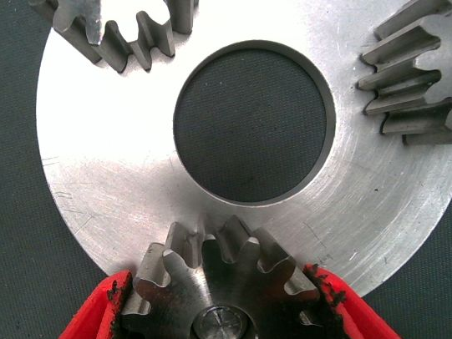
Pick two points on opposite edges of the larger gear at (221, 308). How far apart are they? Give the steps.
Actual size: about 4.3 cm
Edges: (124, 308), (306, 308)
Size in pixels = 306 - 124 = 182 px
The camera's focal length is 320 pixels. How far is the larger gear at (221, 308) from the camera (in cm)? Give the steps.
Distance from the camera = focal length * actual size / size in pixels = 320 * 4.3 / 182 = 7.6 cm
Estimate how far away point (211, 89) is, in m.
0.103
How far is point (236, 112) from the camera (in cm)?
10.4
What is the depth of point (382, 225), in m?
0.104
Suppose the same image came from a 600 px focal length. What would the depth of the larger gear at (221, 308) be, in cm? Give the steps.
Distance from the camera = focal length * actual size / size in pixels = 600 * 4.3 / 182 = 14.2 cm
